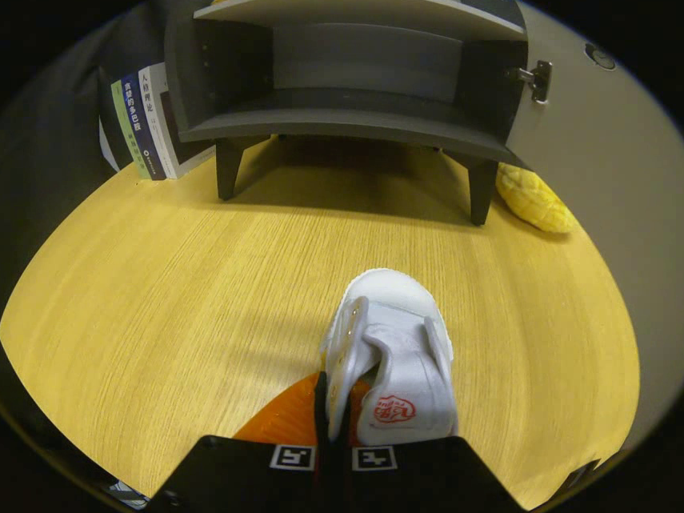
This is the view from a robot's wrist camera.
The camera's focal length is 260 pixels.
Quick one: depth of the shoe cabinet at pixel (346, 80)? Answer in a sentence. From the viewpoint of this photo, the shoe cabinet at pixel (346, 80) is 36.0 cm away.
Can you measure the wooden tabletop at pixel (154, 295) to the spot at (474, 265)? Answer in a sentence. As the crow flies, the wooden tabletop at pixel (154, 295) to the spot at (474, 265) is 33.5 cm.
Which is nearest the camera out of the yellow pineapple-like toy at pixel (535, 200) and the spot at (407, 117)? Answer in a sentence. Looking at the yellow pineapple-like toy at pixel (535, 200) and the spot at (407, 117), what sits nearer the lens is the spot at (407, 117).
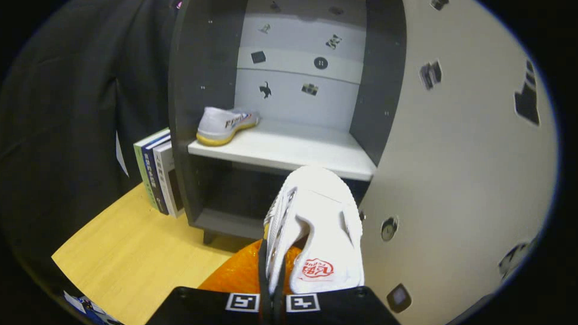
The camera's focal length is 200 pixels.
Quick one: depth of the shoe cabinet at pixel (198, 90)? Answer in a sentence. From the viewpoint of this photo, the shoe cabinet at pixel (198, 90) is 30.7 cm away.
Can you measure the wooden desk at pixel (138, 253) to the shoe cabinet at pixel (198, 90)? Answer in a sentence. As the crow flies, the wooden desk at pixel (138, 253) to the shoe cabinet at pixel (198, 90) is 49.3 cm.
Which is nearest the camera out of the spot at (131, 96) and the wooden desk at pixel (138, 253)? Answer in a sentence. Looking at the spot at (131, 96) and the wooden desk at pixel (138, 253), what sits nearer the lens is the wooden desk at pixel (138, 253).
